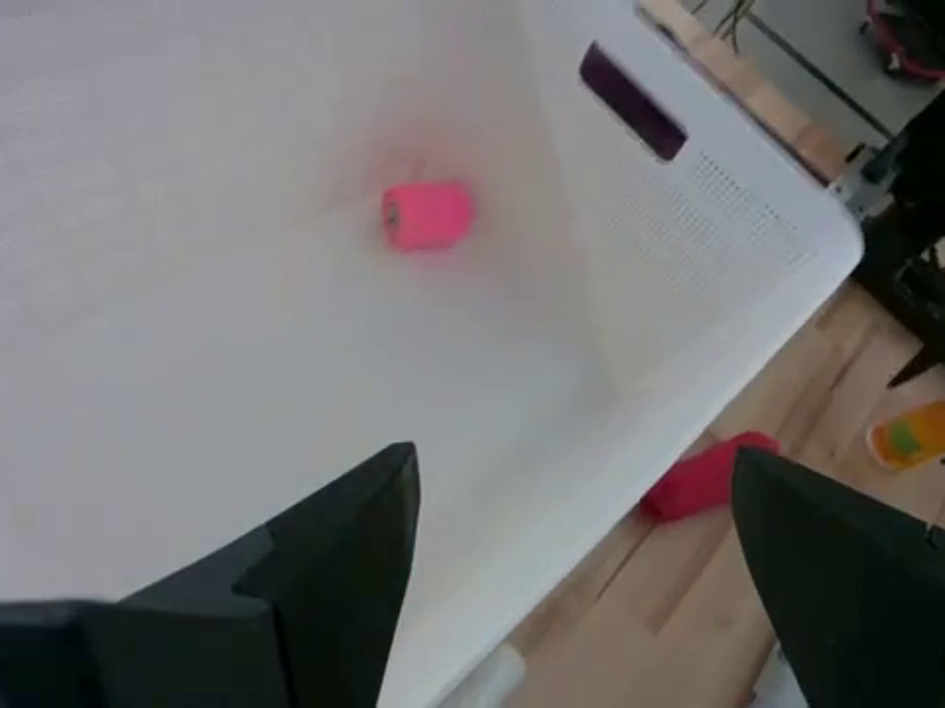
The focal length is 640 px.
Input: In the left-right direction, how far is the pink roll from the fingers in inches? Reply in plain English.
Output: That's 3.1 inches to the left.
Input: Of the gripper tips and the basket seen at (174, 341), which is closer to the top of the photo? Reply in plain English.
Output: The basket seen at (174, 341) is nearer the top of the photo than the gripper tips.
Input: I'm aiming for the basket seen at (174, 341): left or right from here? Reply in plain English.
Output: That's left.
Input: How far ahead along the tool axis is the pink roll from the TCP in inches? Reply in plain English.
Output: 15.4 inches more.
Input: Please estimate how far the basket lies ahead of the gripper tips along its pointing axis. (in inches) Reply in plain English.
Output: Roughly 11.6 inches.
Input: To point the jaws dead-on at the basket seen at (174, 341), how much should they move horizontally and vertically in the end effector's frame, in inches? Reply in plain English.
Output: It's 9.3 inches to the left and 2.9 inches down.
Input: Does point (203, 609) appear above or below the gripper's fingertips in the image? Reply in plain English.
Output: Point (203, 609) appears below the gripper's fingertips in the image.
